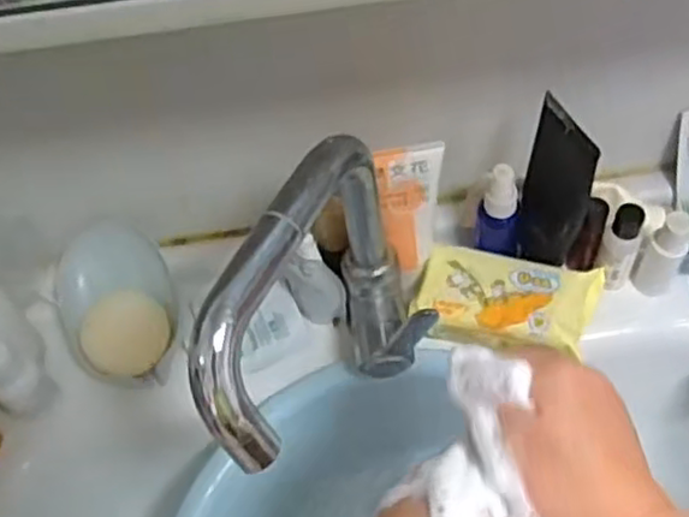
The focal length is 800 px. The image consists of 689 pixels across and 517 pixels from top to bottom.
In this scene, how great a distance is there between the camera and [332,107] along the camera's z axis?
61.3 cm

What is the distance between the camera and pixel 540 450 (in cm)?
32.0

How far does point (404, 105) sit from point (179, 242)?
20.1 centimetres

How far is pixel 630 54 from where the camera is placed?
571mm

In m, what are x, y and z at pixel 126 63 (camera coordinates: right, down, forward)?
(-0.156, -0.141, 0.587)

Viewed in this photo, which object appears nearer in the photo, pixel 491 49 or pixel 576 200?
pixel 576 200

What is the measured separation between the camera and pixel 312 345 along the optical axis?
1.969 feet

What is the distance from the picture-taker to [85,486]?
0.59 meters

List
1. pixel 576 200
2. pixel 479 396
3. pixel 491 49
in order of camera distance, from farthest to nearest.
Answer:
pixel 491 49 → pixel 576 200 → pixel 479 396

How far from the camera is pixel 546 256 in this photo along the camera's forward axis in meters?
0.58

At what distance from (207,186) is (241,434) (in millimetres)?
296

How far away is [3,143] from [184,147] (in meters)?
0.12

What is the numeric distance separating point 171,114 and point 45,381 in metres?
0.21

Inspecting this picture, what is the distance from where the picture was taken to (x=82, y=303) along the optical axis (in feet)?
1.92

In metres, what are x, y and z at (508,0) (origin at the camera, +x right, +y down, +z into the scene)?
(0.115, -0.182, 0.558)

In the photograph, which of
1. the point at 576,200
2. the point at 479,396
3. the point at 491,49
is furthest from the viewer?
the point at 491,49

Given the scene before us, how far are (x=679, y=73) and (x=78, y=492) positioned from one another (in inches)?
20.87

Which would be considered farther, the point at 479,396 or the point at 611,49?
the point at 611,49

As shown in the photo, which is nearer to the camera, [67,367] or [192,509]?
[192,509]

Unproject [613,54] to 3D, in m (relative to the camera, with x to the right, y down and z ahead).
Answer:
(0.196, -0.149, 0.571)

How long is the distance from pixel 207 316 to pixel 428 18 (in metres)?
0.32

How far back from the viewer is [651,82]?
0.58m

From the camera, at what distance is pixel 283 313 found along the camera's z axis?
0.60 meters
